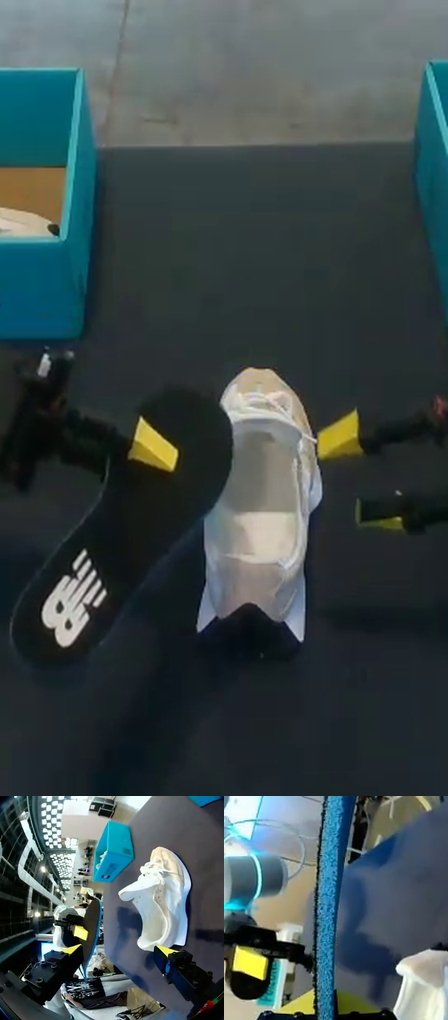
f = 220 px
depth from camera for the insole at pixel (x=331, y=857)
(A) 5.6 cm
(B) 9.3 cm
(A)
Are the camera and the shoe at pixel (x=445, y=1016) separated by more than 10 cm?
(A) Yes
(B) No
(A)
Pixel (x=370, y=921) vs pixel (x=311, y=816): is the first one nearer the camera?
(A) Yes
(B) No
(A)
